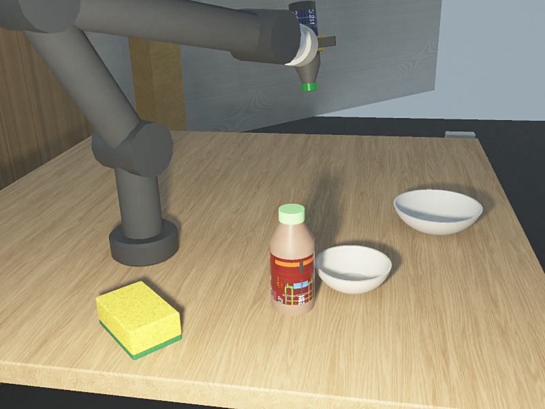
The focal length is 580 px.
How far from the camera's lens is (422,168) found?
1.16 metres

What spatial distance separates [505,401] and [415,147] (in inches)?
31.55

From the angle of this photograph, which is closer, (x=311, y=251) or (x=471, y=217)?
(x=311, y=251)

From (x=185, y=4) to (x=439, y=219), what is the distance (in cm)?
50.3

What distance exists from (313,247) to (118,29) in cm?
34.3

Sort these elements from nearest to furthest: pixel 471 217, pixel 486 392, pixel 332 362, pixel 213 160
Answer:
pixel 486 392, pixel 332 362, pixel 471 217, pixel 213 160

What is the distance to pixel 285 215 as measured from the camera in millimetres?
652

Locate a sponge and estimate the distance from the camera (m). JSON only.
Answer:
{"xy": [139, 320], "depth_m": 0.624}

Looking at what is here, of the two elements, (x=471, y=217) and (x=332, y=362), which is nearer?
(x=332, y=362)

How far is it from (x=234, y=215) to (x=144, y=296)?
32.2 cm

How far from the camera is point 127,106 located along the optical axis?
0.73 m

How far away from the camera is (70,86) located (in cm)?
68.1

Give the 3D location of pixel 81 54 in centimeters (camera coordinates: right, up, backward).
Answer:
(-21.8, 17.2, -66.1)

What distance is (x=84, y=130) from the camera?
2737mm

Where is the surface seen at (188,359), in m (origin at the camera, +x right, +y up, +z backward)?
(-0.090, -0.166, -0.617)

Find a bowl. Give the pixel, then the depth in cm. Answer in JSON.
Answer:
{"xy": [437, 210], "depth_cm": 93.7}

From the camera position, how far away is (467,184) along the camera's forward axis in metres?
1.07

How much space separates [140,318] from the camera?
62.6 cm

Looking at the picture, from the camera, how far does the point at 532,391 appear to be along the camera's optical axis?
0.56 meters

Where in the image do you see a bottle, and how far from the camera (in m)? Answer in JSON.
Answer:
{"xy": [292, 263], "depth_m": 0.660}
